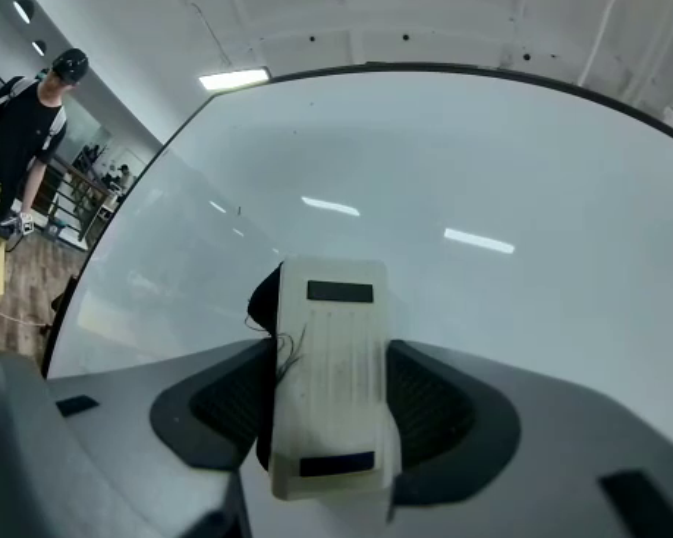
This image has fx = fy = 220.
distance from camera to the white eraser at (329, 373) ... 9.6 cm
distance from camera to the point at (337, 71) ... 26.7 cm
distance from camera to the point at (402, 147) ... 17.6 cm
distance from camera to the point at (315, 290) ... 10.0 cm
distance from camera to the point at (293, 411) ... 8.9 cm
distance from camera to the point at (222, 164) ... 26.0 cm
